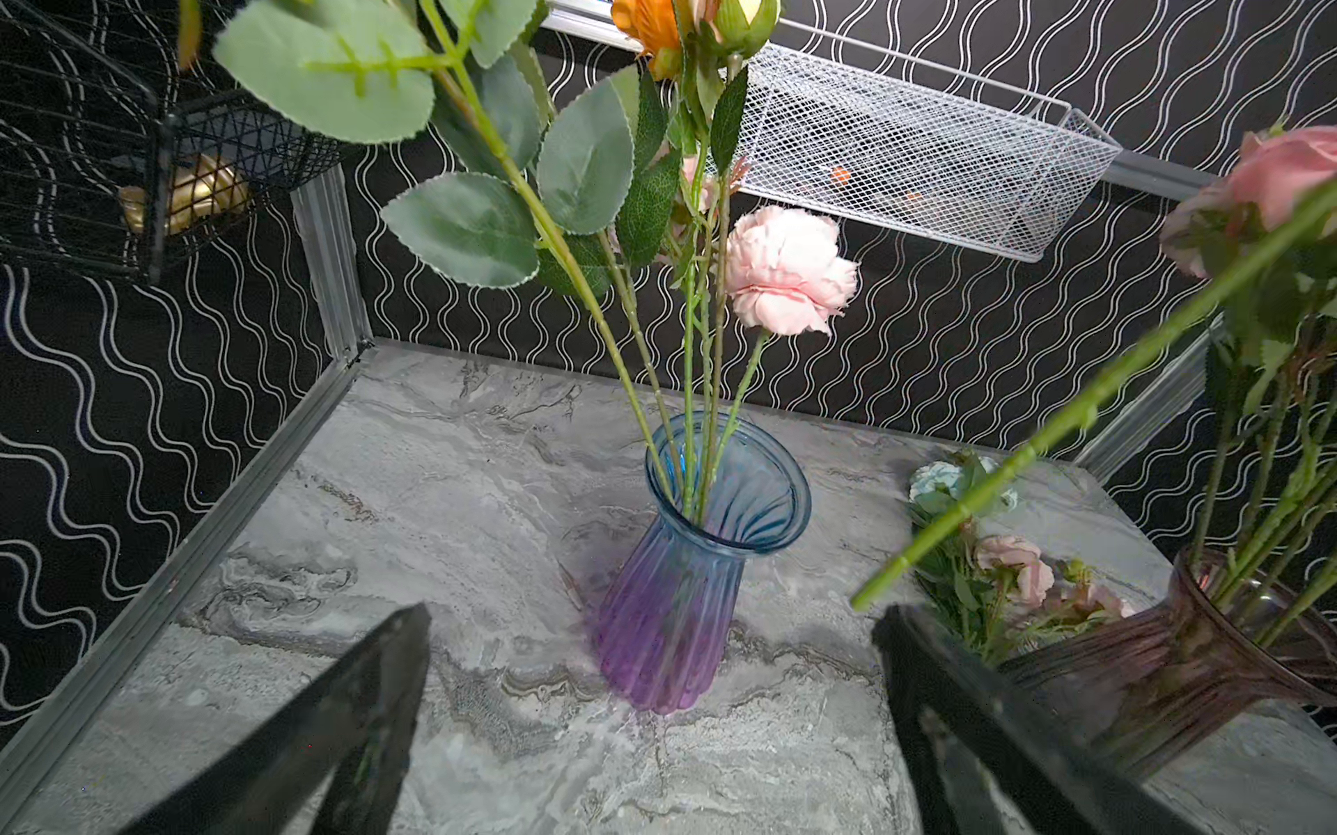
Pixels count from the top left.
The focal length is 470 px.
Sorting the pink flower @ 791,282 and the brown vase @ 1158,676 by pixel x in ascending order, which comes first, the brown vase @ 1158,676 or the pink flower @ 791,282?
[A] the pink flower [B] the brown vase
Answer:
[A] the pink flower
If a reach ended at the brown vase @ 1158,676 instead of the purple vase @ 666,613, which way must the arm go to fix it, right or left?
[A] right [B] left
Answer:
[B] left
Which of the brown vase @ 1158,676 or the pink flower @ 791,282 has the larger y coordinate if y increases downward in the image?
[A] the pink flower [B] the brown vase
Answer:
[B] the brown vase
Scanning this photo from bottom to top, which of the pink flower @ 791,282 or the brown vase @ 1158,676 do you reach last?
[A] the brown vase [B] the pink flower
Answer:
[B] the pink flower
